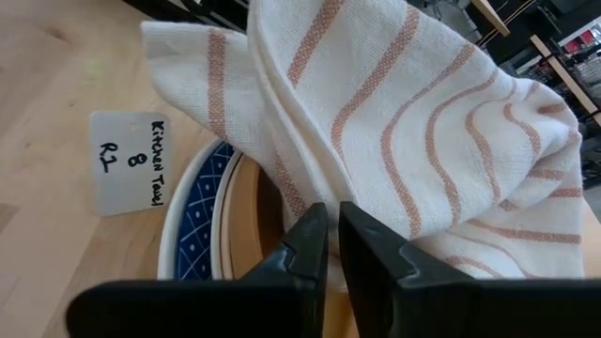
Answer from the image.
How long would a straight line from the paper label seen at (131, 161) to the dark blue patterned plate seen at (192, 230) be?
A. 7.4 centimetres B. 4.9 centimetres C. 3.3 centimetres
B.
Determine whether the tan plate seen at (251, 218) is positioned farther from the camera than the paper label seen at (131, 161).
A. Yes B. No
B.
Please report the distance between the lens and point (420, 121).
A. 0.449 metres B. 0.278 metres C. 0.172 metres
C.
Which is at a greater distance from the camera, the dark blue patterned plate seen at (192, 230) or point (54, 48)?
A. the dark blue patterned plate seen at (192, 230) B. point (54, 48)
B.
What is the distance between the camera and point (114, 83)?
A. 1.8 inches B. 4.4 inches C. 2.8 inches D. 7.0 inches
D.
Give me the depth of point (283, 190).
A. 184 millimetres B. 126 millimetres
B.
